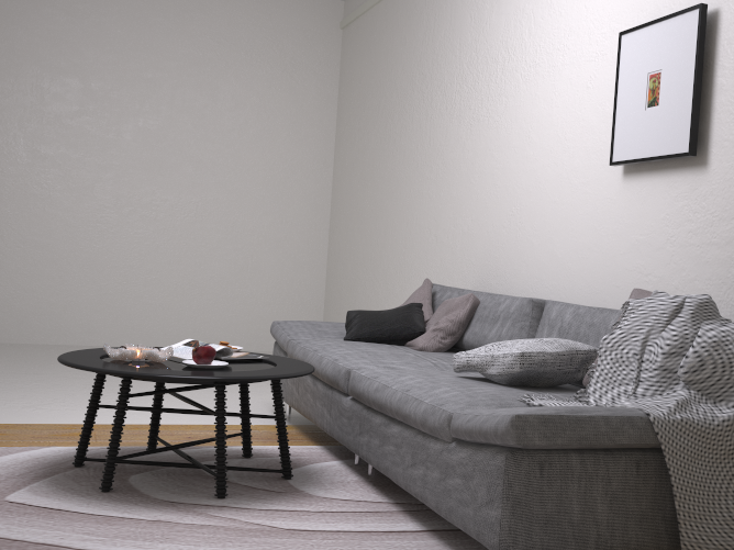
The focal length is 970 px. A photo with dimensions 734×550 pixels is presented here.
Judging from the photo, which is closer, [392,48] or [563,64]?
[563,64]

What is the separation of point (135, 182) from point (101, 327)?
1245 mm

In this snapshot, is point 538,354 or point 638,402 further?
point 538,354

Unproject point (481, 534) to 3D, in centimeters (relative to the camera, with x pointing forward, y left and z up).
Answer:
(264, -31, -71)

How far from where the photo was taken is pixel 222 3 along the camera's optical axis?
8.45 meters

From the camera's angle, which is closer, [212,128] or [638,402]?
[638,402]

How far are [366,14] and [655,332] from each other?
5628 millimetres

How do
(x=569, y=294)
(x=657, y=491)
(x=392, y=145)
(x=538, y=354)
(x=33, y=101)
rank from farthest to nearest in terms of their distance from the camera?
(x=33, y=101), (x=392, y=145), (x=569, y=294), (x=538, y=354), (x=657, y=491)

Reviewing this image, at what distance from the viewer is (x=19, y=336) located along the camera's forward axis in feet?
26.5

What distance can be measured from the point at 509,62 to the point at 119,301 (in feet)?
14.2

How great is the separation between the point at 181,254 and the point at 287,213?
3.23 ft

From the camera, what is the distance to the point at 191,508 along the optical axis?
323 cm

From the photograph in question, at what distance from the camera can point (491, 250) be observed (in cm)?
544

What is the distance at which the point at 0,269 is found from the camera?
26.3 feet

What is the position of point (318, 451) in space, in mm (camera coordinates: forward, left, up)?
(4280, 212, -775)

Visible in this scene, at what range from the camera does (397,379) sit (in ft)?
11.7

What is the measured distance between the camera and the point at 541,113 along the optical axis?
4957 millimetres

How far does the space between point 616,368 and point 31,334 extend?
20.1 ft

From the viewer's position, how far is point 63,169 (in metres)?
8.12

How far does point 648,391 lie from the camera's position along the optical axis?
2.94 m

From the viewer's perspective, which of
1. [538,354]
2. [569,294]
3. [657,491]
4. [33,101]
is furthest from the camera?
[33,101]

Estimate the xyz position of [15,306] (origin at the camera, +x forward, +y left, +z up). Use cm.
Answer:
(805, 283, -26)

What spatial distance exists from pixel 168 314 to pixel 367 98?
2.50 m
